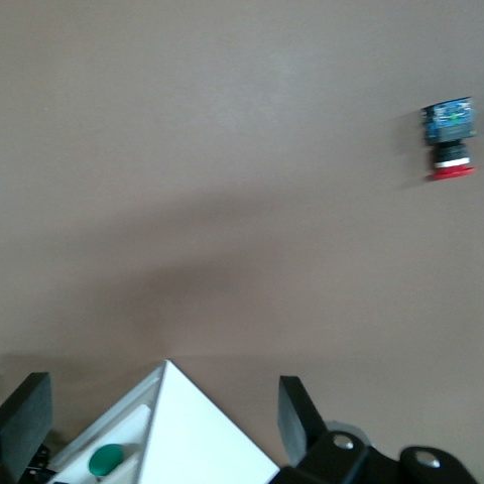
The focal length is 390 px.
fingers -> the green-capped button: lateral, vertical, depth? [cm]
Left: 9.1 cm, then down: 23.2 cm, then forward: 27.7 cm
